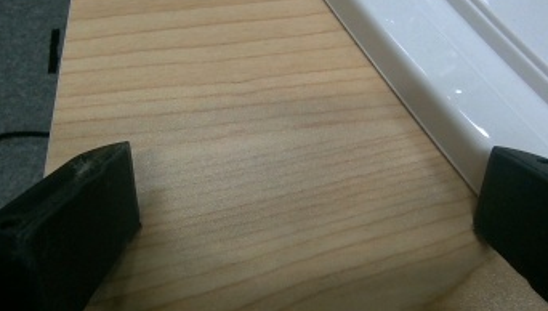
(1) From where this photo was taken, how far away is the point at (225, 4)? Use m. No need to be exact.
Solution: 0.13 meters
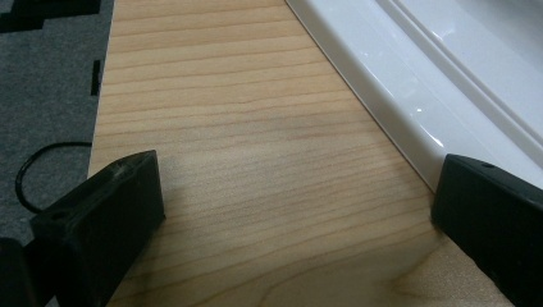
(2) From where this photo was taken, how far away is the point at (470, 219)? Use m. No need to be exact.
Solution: 0.07 meters
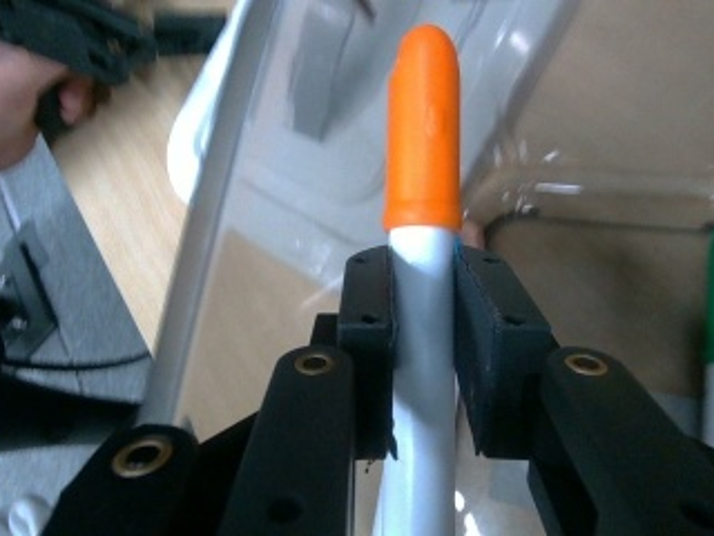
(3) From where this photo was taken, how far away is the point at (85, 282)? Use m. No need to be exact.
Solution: 1.25 meters
